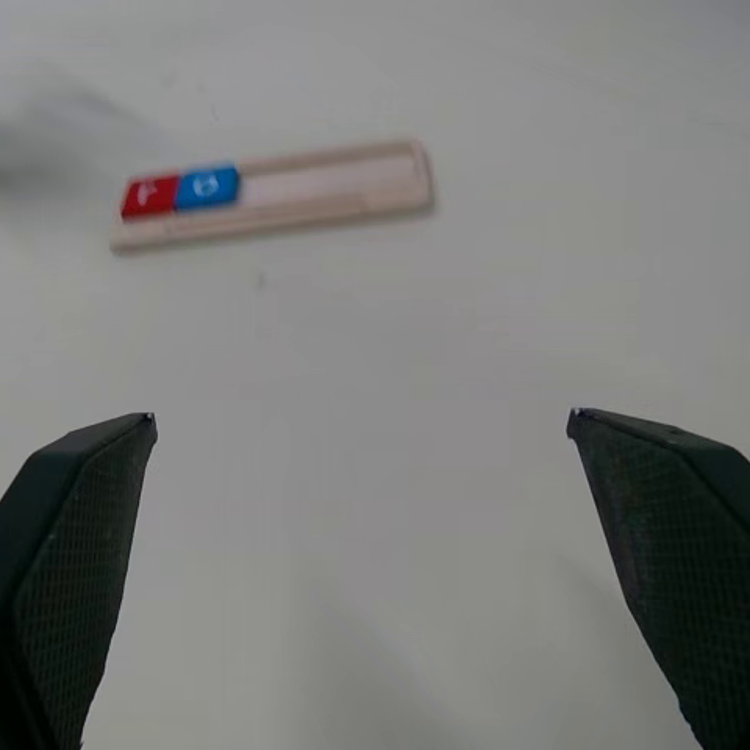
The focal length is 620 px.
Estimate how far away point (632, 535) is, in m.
0.08
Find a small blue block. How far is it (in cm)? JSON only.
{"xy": [213, 186], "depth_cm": 32.0}
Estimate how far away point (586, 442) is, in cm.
9.8
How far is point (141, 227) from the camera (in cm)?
31.7
